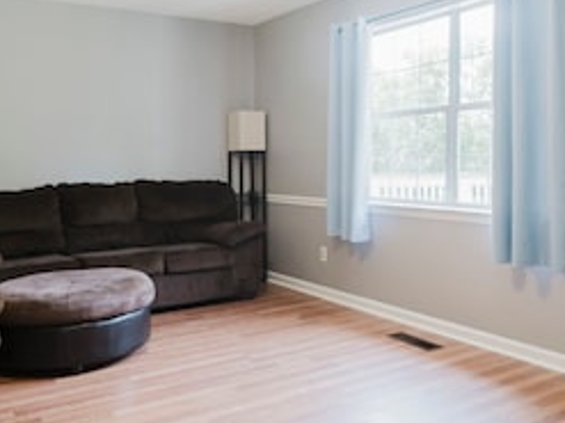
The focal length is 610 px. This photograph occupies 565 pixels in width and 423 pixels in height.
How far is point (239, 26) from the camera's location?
575 cm

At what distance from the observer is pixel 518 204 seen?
124 inches

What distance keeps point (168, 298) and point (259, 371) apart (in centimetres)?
148

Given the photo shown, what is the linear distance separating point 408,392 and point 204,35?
3852 millimetres

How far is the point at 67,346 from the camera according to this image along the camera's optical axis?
10.8ft

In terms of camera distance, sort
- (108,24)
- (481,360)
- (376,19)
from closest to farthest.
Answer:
(481,360) → (376,19) → (108,24)

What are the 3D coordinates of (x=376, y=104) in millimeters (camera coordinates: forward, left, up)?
(4492, -719, 821)

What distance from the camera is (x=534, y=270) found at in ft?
10.7

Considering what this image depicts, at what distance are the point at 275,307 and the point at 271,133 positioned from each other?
1713 millimetres

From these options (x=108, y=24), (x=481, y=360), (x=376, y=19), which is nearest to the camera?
(x=481, y=360)

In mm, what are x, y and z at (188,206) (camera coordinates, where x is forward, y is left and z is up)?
(5204, 766, 59)

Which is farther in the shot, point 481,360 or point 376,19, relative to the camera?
point 376,19

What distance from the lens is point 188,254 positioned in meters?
4.63

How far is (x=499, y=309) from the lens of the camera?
348 cm

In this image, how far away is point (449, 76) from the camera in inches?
152

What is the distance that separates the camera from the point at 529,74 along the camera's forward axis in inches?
122

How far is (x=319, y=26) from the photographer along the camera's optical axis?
16.1 ft

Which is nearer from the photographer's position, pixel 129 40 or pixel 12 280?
pixel 12 280

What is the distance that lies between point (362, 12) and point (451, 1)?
2.82 feet

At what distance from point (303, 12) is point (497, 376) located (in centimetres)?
334

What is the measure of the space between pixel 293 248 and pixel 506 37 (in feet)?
8.97

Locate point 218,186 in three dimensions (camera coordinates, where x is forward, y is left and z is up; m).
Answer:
(5.41, 0.54, 0.24)

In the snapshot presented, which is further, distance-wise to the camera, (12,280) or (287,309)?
(287,309)
